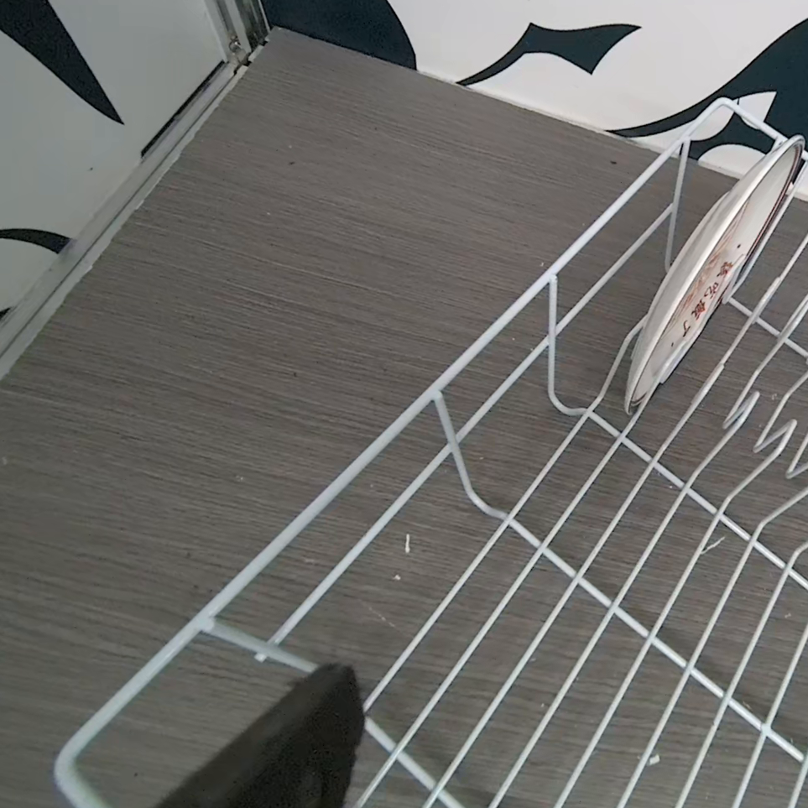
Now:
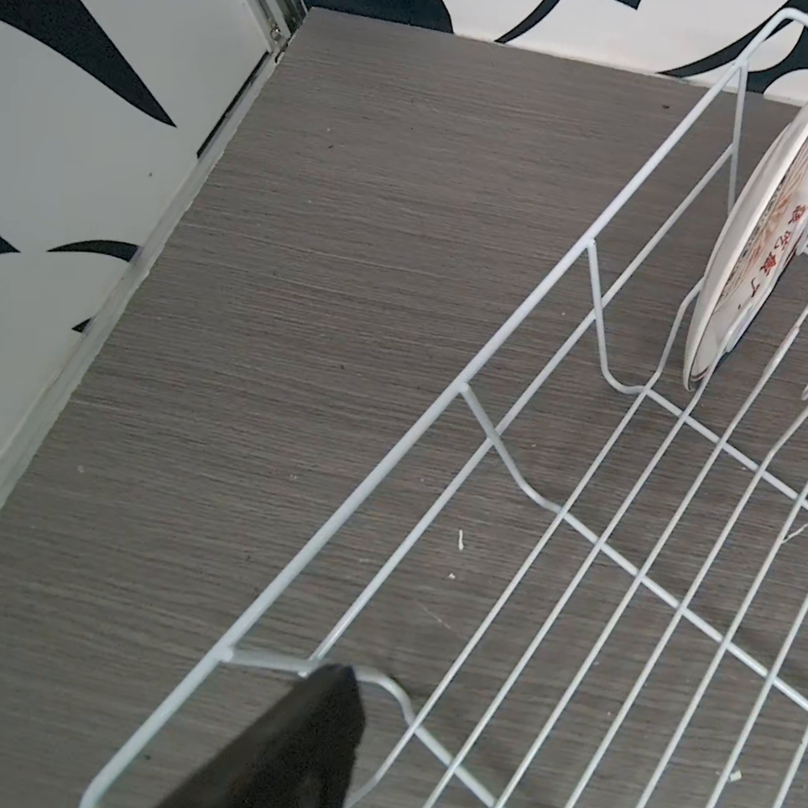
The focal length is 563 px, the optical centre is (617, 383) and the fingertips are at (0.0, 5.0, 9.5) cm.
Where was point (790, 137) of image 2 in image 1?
[726, 206]
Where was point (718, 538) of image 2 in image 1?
[646, 547]
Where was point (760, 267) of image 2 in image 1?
[691, 311]
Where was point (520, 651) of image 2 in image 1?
[462, 648]
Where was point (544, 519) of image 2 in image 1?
[489, 526]
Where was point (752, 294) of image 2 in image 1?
[683, 334]
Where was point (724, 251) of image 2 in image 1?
[667, 296]
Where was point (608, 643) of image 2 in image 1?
[544, 641]
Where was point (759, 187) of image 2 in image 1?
[699, 245]
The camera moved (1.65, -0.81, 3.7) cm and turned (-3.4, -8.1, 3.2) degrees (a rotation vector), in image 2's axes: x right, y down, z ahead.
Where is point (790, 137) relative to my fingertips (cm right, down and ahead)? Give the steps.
Same point in image 1: (726, 206)
Lens distortion: small, but non-square pixels can throw off triangulation
Estimated depth ≈ 21.0 cm
Right of the camera ≈ 6.4 cm
Down from the camera ≈ -8.6 cm
Offset = (right, down, depth) - fingertips = (6.4, -8.6, 21.0) - (0.0, 5.0, 9.5) = (6.4, -13.6, 11.5) cm
Is that point where the fingertips would close? no
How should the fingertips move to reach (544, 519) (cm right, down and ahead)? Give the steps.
Same point in image 1: (489, 526)
Lens distortion: small
Corrected for the turn = (489, 526) rotated by (3.4, 8.1, -3.2) degrees = (579, 493)
Disparity in x = 579 - 544 = 35 px
Pixels from centre = 579 - 617 = -38 px
Depth = (focal length · move right - pixels from centre · move ahead) / disparity = (563 · 1.65 - (-38) · 3.7) / 35 = (928.95 - (-140.6)) / 35 = 1069.55 / 35 = 30.6 cm
Right of the camera ≈ -4.0 cm
Down from the camera ≈ 7.0 cm
Offset = (right, down, depth) - fingertips = (-4.0, 7.0, 30.6) - (0.0, 5.0, 9.5) = (-4.0, 2.0, 21.1) cm
Is that point where the fingertips would close? no
